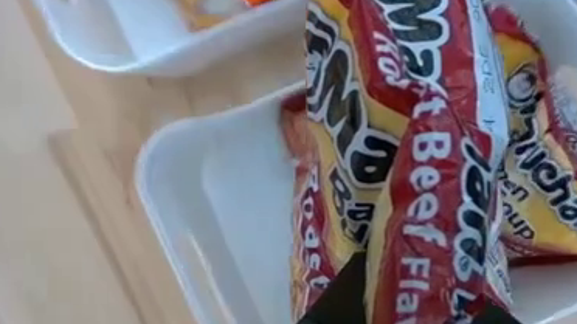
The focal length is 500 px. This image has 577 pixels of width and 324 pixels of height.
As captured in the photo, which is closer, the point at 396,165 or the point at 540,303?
the point at 396,165

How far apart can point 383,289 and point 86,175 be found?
9.99 inches

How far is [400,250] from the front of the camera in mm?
67

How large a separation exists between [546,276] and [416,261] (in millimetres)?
182

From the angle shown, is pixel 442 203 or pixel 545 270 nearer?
pixel 442 203

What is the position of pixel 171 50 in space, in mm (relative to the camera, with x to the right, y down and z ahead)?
(-45, -43, 202)

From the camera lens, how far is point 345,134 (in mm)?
94

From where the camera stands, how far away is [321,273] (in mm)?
111

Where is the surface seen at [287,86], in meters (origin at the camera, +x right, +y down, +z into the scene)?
(0.000, -0.042, 0.285)

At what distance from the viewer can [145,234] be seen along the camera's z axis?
28.8 centimetres

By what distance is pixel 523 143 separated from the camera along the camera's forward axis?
0.191m

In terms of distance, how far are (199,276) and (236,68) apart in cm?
11.9

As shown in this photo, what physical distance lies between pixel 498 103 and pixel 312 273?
58 millimetres

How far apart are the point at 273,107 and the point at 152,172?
0.309ft

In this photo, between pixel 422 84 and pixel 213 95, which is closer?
pixel 422 84

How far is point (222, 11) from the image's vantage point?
0.241m

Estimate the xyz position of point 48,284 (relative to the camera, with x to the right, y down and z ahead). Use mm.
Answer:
(-133, 69, 289)

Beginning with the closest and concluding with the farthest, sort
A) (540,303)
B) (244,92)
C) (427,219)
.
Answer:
1. (427,219)
2. (540,303)
3. (244,92)

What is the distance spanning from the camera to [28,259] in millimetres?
289

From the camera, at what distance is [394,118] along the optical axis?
3.26 inches

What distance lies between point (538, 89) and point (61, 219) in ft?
0.826

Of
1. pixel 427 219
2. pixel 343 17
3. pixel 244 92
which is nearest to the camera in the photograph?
pixel 427 219

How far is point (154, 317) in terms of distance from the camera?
0.289m
